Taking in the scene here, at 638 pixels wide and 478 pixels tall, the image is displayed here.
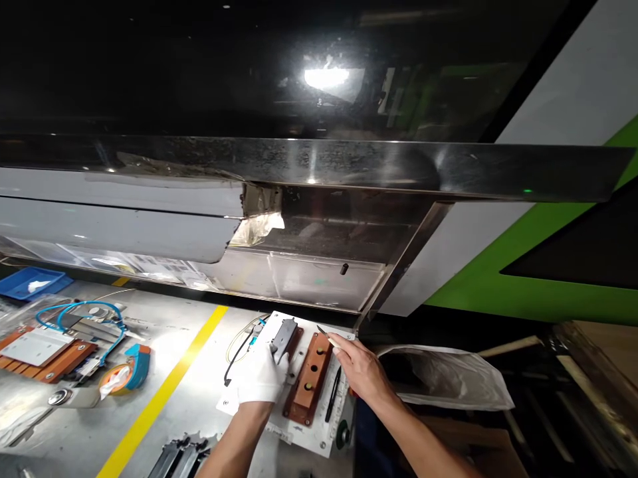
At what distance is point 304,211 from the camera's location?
914mm

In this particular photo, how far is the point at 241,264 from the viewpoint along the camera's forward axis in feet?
1.738

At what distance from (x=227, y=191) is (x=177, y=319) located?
0.965 m

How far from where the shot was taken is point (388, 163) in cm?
14.2

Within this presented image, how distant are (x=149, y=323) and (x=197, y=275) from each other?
1.418 feet

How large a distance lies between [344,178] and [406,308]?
2.222ft

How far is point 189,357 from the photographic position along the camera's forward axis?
68.8 cm

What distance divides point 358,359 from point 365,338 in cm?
140.5

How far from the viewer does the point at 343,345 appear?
1.368ft

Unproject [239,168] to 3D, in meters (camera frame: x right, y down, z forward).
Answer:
(-0.060, -0.070, 0.153)

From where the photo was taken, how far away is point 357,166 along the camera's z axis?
145 mm

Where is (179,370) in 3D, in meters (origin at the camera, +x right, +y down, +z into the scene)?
(-0.471, 0.590, 0.654)

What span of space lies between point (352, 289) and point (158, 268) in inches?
24.36

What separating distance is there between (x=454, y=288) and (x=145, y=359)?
108.5 centimetres

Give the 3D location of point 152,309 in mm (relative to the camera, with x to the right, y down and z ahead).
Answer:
(-710, 396, 820)

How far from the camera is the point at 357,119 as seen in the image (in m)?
1.230

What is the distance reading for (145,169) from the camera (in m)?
0.155

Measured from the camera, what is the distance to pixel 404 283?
22.14 inches
